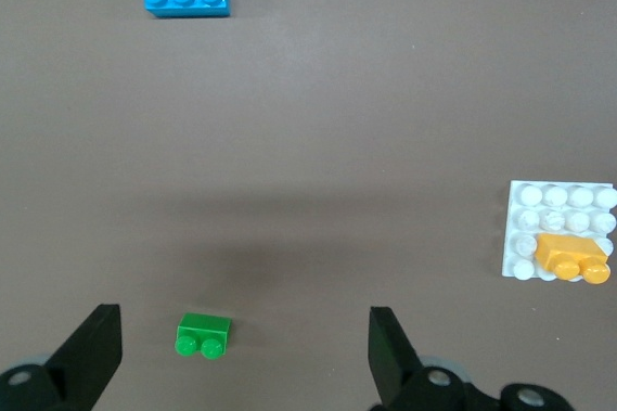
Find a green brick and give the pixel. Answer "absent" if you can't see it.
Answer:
(x=203, y=334)
